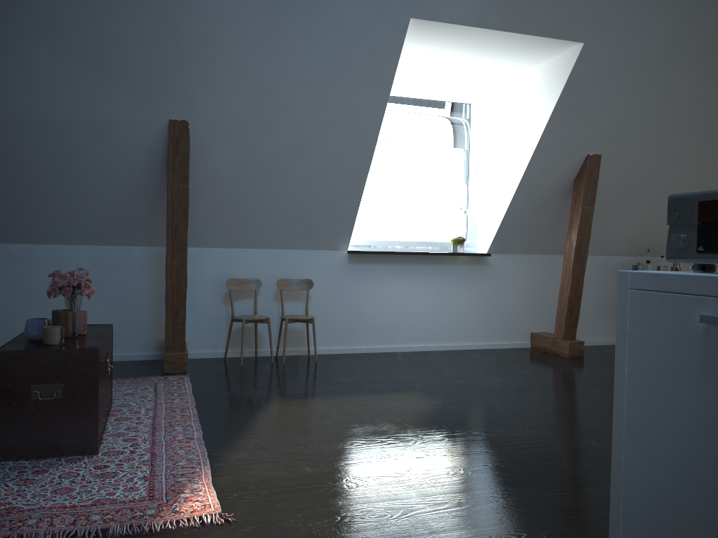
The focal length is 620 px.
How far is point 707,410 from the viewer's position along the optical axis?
1420mm

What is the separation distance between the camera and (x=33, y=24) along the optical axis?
383cm

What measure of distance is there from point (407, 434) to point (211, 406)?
1.24 m

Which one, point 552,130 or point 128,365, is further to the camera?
point 552,130

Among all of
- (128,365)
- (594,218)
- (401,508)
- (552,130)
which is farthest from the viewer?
(594,218)

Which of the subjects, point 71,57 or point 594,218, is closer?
point 71,57

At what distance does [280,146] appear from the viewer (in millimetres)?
4808

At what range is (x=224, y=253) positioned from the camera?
538cm

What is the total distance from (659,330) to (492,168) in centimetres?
468

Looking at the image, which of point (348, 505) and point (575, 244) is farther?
point (575, 244)

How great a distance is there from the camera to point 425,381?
15.1 ft

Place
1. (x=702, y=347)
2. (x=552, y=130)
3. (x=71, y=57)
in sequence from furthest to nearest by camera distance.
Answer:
(x=552, y=130)
(x=71, y=57)
(x=702, y=347)

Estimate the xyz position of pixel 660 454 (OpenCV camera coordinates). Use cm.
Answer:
(75, 46, 155)

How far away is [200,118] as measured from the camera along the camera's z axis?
4500 mm

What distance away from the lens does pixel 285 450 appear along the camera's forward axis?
2.96m

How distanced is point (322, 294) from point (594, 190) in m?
2.64

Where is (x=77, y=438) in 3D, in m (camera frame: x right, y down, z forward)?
(-1.27, 0.77, 2.81)

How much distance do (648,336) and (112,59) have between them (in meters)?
3.76

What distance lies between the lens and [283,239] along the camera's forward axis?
546cm

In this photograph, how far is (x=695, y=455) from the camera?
1453 mm

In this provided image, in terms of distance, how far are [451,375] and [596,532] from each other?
2663mm

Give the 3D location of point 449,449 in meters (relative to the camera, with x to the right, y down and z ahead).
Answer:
(0.44, 0.88, 3.02)

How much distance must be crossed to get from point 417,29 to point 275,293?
2.49 metres
